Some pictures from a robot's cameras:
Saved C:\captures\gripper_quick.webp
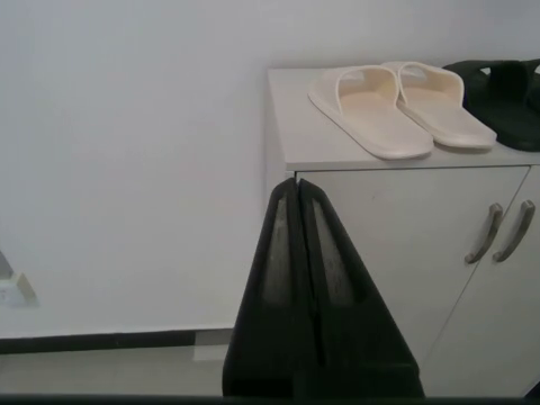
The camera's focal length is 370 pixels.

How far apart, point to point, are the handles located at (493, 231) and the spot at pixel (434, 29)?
Around 29.0 cm.

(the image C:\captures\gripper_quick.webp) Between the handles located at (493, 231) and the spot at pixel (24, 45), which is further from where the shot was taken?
The spot at pixel (24, 45).

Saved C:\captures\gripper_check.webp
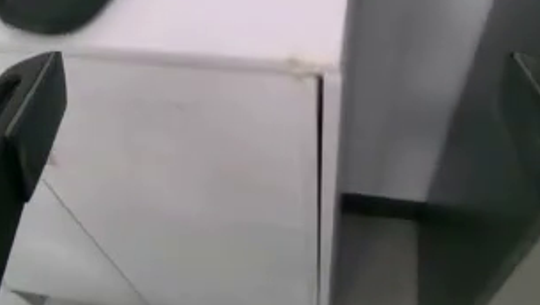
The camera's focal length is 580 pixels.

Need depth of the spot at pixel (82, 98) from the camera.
Around 37.0 cm.

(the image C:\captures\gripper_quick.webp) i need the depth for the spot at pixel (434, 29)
Around 48.8 cm.

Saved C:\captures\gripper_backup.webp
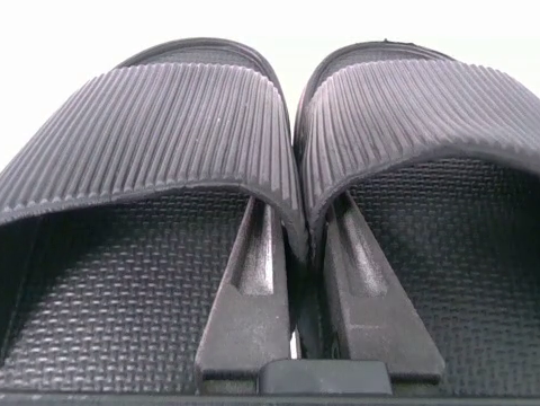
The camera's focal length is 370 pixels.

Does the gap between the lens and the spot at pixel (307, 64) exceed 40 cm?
Nope.

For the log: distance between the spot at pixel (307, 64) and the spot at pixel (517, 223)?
Around 23.6 cm.

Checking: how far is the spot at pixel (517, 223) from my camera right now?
Around 11.1 cm.

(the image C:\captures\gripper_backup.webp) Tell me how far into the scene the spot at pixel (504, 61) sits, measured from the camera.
Around 25.8 cm.

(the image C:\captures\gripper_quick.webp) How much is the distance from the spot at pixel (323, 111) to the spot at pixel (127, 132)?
Around 30.4 cm.

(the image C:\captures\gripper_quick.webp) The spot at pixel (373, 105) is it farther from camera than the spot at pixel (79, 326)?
Nope.

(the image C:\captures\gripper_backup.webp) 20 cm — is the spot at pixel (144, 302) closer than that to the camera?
Yep.

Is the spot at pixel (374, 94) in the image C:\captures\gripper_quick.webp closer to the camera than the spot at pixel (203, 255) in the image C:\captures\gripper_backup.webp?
Nope.

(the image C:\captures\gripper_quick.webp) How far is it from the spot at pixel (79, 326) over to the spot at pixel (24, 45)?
Around 56.6 cm.

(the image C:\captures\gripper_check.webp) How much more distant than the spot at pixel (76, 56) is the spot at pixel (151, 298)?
Around 39.0 cm.

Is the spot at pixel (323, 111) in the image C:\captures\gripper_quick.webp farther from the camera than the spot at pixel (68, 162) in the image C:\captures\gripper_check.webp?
Nope.

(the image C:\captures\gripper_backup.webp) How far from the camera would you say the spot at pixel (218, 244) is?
Around 11.2 cm.

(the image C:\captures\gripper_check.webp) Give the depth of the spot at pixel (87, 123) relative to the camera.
Around 39.6 cm.

